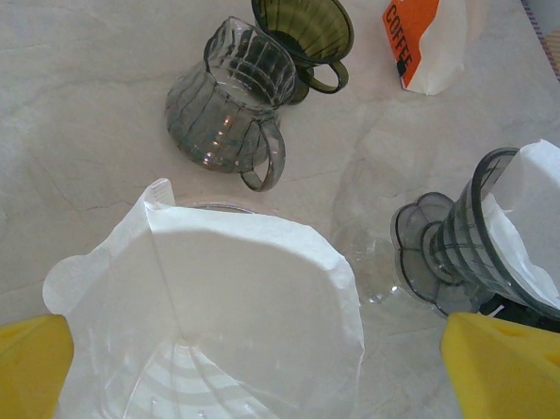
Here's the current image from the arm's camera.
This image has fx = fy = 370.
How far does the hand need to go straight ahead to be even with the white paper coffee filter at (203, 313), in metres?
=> 0.071
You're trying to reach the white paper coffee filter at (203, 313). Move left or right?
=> left
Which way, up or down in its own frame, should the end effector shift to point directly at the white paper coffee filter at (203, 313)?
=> down
